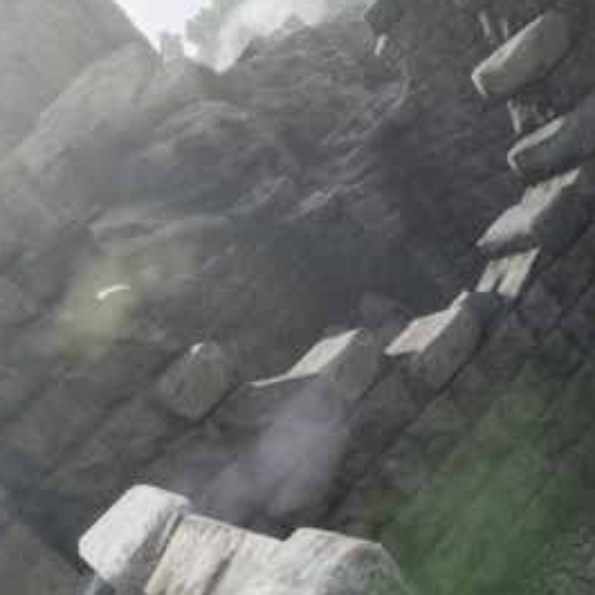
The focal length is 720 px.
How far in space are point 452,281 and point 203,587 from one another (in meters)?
12.9

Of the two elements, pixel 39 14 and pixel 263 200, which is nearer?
pixel 263 200

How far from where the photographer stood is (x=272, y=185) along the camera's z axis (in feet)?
59.7

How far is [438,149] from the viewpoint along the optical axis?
12.7 metres

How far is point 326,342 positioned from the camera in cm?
702

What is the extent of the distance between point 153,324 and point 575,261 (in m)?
9.73

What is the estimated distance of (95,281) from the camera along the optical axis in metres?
15.0

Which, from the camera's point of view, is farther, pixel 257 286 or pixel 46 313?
pixel 257 286

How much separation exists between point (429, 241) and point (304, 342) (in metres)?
4.97

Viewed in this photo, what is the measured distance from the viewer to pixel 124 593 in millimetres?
1660

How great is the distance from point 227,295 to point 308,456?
11044 mm

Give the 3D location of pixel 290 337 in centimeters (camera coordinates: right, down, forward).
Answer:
(-26, 102, 1732)

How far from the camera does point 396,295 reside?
53.5 ft

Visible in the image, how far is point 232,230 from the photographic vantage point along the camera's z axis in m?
20.6

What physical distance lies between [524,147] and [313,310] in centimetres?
966

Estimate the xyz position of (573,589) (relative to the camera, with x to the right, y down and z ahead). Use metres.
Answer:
(2.32, 2.53, 6.41)

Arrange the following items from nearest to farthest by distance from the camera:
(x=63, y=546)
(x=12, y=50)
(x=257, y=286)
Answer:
(x=63, y=546) → (x=257, y=286) → (x=12, y=50)

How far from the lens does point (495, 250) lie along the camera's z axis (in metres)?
8.26

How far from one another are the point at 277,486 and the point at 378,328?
1029 centimetres

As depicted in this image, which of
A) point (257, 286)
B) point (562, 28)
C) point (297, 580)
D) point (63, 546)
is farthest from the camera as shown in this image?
point (257, 286)

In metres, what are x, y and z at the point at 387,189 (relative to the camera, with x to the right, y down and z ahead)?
(1.45, -1.81, 13.13)

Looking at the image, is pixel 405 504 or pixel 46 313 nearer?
pixel 46 313

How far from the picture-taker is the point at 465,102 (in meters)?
11.7
